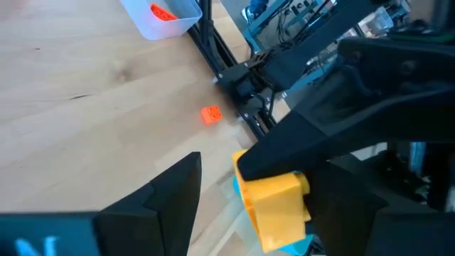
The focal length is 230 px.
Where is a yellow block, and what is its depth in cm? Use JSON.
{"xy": [272, 195], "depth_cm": 8.5}
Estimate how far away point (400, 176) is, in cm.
12.0
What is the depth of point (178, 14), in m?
0.516
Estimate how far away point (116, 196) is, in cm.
33.0
